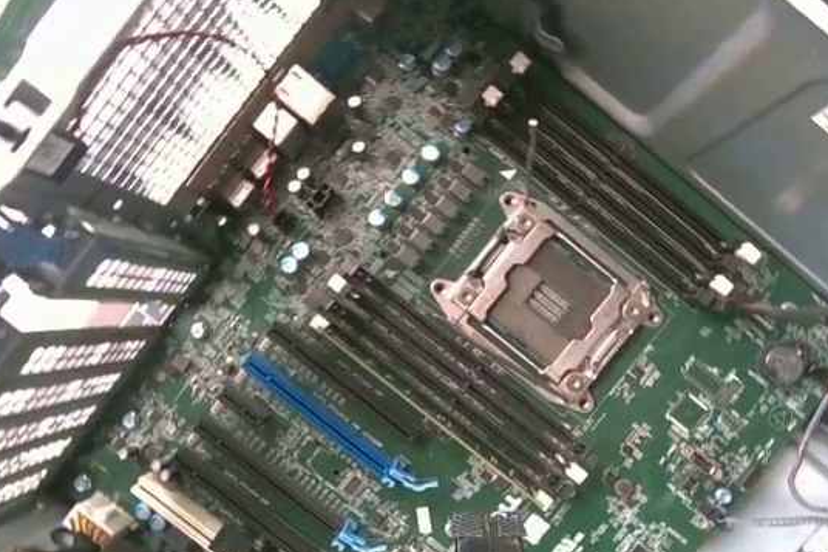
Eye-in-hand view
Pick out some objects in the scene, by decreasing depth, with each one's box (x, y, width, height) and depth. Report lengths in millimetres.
1. black memory slot: [324, 303, 249, 195]; 311 mm
2. black memory slot: [348, 267, 241, 192]; 308 mm
3. black memory slot: [485, 118, 210, 177]; 305 mm
4. black memory slot: [196, 416, 145, 119]; 301 mm
5. black memory slot: [522, 88, 204, 169]; 301 mm
6. black memory slot: [219, 385, 54, 40]; 301 mm
7. black memory slot: [269, 322, 153, 120]; 300 mm
8. blue expansion slot: [243, 354, 194, 138]; 299 mm
9. red wire: [261, 102, 20, 113]; 272 mm

